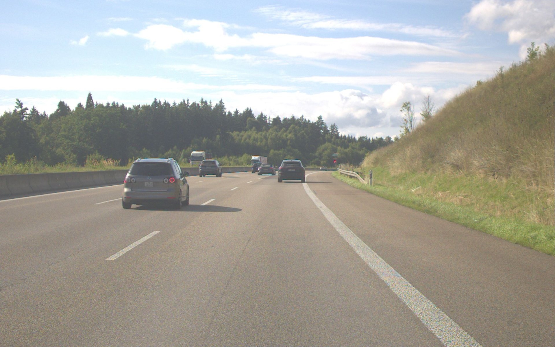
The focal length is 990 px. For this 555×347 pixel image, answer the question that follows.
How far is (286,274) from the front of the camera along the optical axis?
43.1ft

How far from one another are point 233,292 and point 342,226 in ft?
37.7

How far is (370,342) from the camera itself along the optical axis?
830 centimetres

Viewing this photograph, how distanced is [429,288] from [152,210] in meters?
17.8

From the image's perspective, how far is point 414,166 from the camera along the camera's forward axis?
2710 inches

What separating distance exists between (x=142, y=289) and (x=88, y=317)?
2.02 m

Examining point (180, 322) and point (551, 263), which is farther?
point (551, 263)

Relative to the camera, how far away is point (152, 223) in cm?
2314

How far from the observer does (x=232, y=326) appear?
895cm

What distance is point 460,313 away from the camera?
10026 mm

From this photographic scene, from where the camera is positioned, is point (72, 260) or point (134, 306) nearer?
point (134, 306)

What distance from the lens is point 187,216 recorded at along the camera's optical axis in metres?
25.9

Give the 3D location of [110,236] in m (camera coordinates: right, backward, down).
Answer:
(-3.17, -19.02, 1.28)

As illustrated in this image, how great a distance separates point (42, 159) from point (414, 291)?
3889 cm

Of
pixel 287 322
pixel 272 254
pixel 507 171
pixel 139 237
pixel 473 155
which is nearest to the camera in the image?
pixel 287 322

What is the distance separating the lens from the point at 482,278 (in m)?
12.7

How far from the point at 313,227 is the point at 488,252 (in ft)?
19.6

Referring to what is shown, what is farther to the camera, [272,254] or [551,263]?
[272,254]

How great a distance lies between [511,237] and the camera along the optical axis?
63.6ft

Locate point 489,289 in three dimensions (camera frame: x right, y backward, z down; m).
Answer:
(2.56, -11.81, 1.42)

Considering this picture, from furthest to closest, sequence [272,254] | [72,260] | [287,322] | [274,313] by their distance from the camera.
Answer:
[272,254] > [72,260] > [274,313] > [287,322]

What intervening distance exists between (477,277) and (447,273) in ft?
2.02

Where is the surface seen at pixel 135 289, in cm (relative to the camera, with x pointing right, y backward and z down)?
(-165, -1162, 139)
